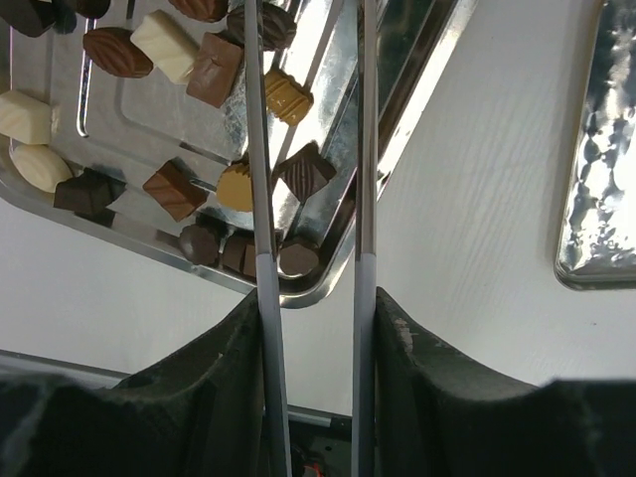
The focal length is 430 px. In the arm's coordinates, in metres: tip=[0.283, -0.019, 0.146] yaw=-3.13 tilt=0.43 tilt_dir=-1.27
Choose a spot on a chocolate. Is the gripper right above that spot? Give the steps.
Chocolate: at (114, 54)
Where the gripper would land: (349, 172)
Gap right in the picture ≈ -0.129 m
Gap up in the picture ≈ 0.071 m
Picture right, in the arm's axes = (cos(yaw), sin(yaw)) = (cos(-3.13), sin(-3.13)) = (-1.000, -0.012)
Picture up, in the arm's axes = (-sin(yaw), cos(yaw)) = (0.012, -1.000)
Move = gap right * picture right + gap up * picture up = -0.129 * (-1.000, -0.012) + 0.071 * (0.012, -1.000) = (0.130, -0.069) m
Target = tip + move = (0.283, -0.019) + (0.130, -0.069) = (0.413, -0.088) m
Distance to move = sqrt(0.130^2 + (-0.069)^2) = 0.147 m
Lined up (within 0.02 m)? 0.147 >= 0.02, so no
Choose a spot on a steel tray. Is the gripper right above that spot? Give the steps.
Steel tray: at (132, 124)
Where the gripper would land: (349, 172)
Gap right in the picture ≈ -0.137 m
Gap up in the picture ≈ 0.029 m
Picture right, in the arm's axes = (cos(yaw), sin(yaw)) = (cos(-3.13), sin(-3.13)) = (-1.000, -0.012)
Picture up, in the arm's axes = (-sin(yaw), cos(yaw)) = (0.012, -1.000)
Move = gap right * picture right + gap up * picture up = -0.137 * (-1.000, -0.012) + 0.029 * (0.012, -1.000) = (0.137, -0.027) m
Target = tip + move = (0.283, -0.019) + (0.137, -0.027) = (0.420, -0.046) m
Distance to move = sqrt(0.137^2 + (-0.027)^2) = 0.140 m
Lined up (within 0.02 m)? 0.140 >= 0.02, so no
